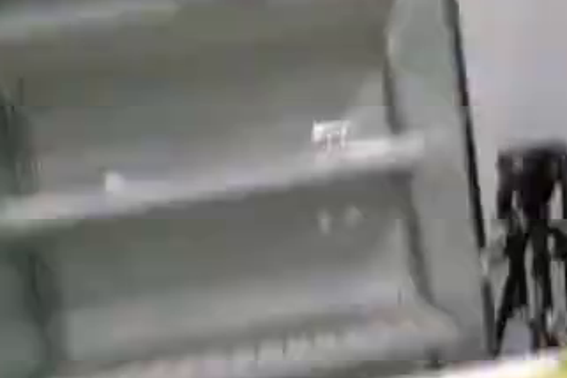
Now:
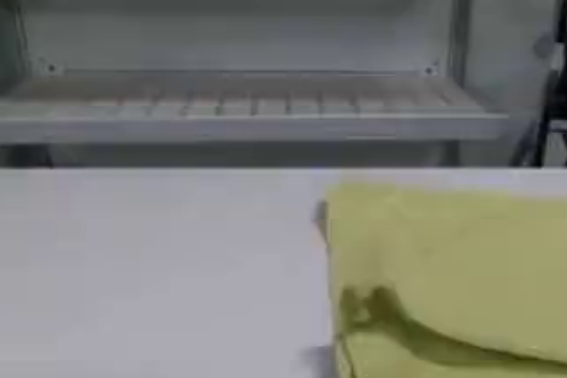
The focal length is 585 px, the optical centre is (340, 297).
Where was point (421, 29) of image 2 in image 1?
[386, 263]
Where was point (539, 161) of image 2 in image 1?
[498, 352]
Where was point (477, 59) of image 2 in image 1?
[434, 278]
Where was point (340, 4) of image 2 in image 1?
[316, 257]
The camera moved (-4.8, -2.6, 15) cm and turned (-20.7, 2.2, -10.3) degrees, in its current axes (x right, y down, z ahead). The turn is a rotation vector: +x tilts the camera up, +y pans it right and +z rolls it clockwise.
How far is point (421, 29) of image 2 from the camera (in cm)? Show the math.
Match in image 1: (386, 263)
Lens distortion: small
Corrected for the turn = (386, 263) rotated by (20.7, -2.2, 10.3) degrees = (392, 46)
Shift in x = 392 - 421 = -29 px
Pixels from centre = 392 - 340 = 52 px
Depth = (focal length * move right - pixels from centre * move ahead) / shift = (585 * (-4.8) - 52 * 15) / (-29) = (-2808 - 780) / (-29) = -3588 / (-29) = 123.7 cm
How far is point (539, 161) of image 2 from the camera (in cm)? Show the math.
Match in image 1: (498, 352)
Lens distortion: small
Corrected for the turn = (498, 352) rotated by (20.7, -2.2, 10.3) degrees = (484, 165)
Shift in x = 484 - 539 = -55 px
Pixels from centre = 484 - 340 = 144 px
Depth = (focal length * move right - pixels from centre * move ahead) / shift = (585 * (-4.8) - 144 * 15) / (-55) = (-2808 - 2160) / (-55) = -4968 / (-55) = 90.3 cm
